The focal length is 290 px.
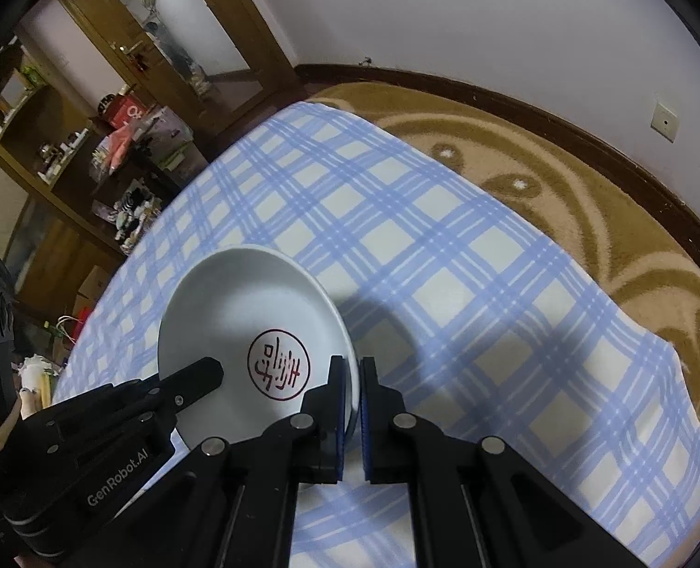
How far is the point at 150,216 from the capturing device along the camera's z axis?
1049 millimetres

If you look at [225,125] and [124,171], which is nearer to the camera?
[124,171]

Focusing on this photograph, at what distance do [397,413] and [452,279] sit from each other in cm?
11.2

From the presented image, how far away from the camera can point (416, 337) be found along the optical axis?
6.50 inches

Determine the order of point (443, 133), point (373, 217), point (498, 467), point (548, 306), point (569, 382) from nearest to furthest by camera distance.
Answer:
point (498, 467)
point (569, 382)
point (548, 306)
point (373, 217)
point (443, 133)

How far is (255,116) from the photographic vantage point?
1554 mm

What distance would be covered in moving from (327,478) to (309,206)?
214 millimetres

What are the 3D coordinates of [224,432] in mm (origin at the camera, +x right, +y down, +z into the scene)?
(-73, 85, 137)

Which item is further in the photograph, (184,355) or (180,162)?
(180,162)

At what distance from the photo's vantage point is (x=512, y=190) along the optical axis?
7.73 inches

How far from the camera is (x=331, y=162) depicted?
261 mm

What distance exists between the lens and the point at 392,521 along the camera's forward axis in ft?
0.373

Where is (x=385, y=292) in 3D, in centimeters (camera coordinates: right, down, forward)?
(2.3, 0.6, 18.5)

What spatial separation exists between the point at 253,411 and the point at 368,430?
99mm

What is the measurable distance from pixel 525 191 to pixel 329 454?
229mm

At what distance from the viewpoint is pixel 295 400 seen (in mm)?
144

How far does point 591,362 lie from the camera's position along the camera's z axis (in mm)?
118

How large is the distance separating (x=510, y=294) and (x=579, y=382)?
0.070 m

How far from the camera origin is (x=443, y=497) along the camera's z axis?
0.046 m

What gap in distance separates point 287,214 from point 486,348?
193mm

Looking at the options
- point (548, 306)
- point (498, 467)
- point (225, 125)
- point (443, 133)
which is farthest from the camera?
point (225, 125)

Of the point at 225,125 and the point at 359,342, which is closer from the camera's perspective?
the point at 359,342

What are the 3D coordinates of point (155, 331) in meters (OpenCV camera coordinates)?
(-0.221, 0.052, 0.266)
